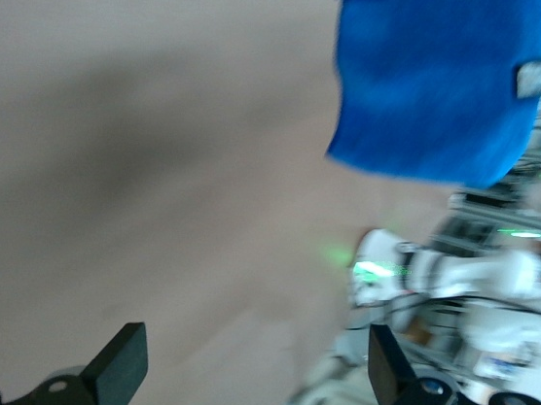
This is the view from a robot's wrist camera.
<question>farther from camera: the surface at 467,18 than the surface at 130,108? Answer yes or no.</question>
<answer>no</answer>
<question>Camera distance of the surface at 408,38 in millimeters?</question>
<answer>311</answer>
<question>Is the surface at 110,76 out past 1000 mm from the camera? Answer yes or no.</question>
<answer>no</answer>
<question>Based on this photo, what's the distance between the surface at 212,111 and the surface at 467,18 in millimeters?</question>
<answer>377</answer>
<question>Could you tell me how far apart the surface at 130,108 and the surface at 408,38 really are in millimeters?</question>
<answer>342</answer>
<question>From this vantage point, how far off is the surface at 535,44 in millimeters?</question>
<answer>273</answer>
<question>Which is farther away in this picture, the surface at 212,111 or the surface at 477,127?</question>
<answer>surface at 212,111</answer>
